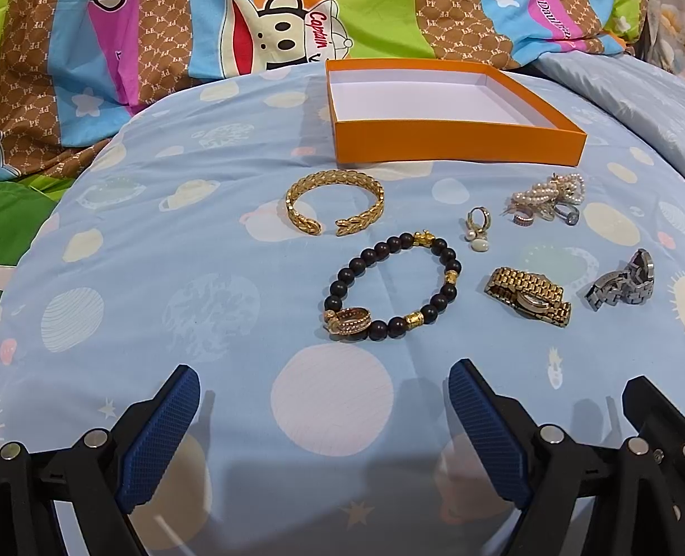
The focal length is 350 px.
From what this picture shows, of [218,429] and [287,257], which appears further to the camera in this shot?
[287,257]

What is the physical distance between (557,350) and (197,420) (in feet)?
0.513

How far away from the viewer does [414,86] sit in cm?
34.7

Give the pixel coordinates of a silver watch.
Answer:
(620,279)

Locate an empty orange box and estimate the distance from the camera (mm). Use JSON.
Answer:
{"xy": [456, 144], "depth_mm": 220}

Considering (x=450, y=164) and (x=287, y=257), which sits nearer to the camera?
(x=287, y=257)

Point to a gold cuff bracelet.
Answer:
(334, 208)

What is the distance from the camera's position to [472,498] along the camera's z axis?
0.097 meters

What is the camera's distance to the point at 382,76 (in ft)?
1.163

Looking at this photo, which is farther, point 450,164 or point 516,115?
point 516,115

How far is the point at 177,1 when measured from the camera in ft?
1.352

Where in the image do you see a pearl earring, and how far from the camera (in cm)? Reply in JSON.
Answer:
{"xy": [478, 230], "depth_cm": 18.0}

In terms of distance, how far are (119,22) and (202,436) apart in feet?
2.373

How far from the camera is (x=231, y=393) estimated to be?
12.8 centimetres

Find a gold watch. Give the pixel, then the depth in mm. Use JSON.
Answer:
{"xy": [528, 297], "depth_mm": 142}

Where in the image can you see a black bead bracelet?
(394, 292)

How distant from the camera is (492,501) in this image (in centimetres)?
9.5

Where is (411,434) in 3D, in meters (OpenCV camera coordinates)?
(0.026, 0.057, 0.115)

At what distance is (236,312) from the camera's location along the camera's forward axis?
155 mm

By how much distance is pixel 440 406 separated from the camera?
0.122 metres

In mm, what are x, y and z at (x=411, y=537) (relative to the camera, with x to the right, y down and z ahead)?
(25, 87, 90)

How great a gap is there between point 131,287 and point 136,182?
12.5cm

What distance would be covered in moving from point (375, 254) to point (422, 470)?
102mm
